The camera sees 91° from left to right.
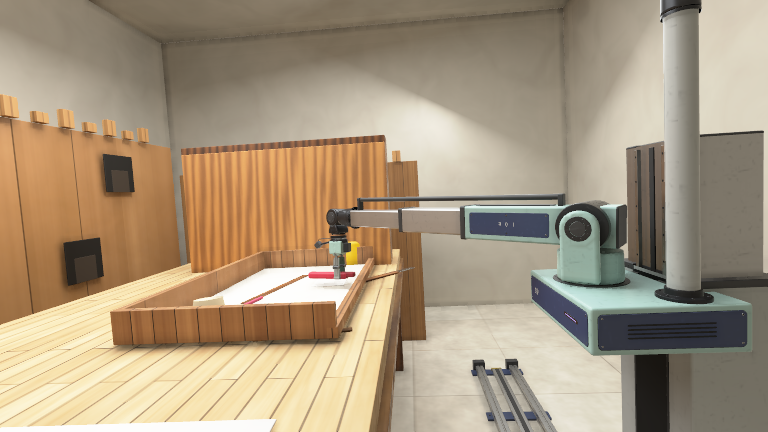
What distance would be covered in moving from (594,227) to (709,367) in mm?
357

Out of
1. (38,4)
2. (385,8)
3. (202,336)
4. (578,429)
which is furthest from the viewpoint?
(385,8)

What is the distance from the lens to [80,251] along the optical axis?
1.963 metres

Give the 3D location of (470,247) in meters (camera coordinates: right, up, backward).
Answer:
(0.825, -0.300, -3.590)

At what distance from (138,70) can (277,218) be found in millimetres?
2502

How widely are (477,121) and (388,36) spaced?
115.0cm

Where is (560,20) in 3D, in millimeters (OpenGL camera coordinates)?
(1597, 1769, -3407)

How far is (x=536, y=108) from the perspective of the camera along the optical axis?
11.381 feet

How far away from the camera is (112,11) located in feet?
9.899

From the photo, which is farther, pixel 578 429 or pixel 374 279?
pixel 578 429

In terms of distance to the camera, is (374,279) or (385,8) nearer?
(374,279)

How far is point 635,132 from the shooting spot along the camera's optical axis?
2421mm

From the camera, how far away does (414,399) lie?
204.1 cm

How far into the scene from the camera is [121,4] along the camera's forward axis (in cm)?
292.1

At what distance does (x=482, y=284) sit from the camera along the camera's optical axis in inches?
141.92

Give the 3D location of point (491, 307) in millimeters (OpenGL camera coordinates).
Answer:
(1007, -857, -3528)

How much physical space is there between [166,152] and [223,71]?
1292 millimetres

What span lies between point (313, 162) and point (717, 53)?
6.509 feet

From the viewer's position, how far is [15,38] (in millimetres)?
2284

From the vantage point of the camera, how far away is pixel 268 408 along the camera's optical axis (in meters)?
0.657

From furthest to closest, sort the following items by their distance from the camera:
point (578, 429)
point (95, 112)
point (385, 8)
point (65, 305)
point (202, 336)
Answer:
point (385, 8)
point (95, 112)
point (578, 429)
point (65, 305)
point (202, 336)

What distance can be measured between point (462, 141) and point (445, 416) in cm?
241.2

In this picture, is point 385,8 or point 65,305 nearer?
point 65,305
